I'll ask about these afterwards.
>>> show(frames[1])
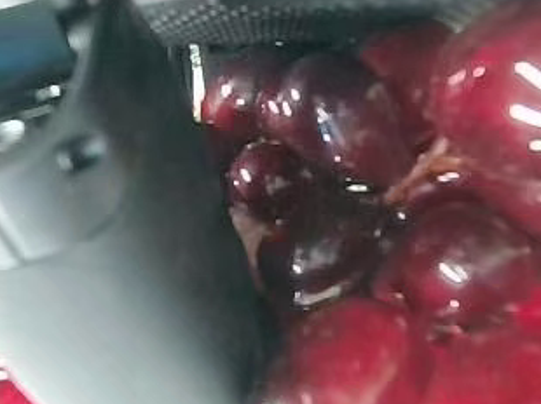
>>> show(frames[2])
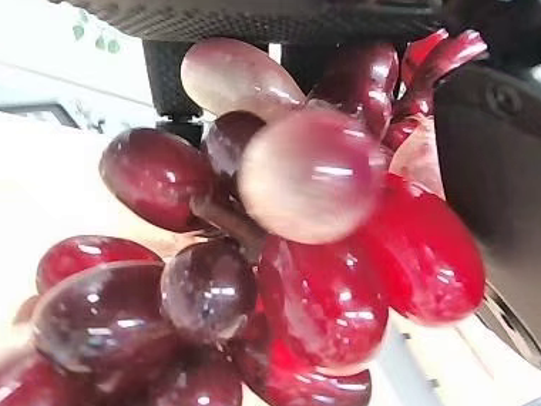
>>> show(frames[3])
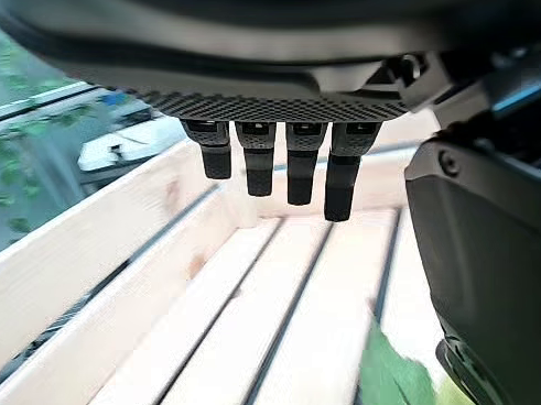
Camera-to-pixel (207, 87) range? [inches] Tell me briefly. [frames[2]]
Depth: 3.2 inches.
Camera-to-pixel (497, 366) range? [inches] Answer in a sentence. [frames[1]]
That's 2.9 inches.
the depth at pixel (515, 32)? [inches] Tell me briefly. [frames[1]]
About 2.6 inches.
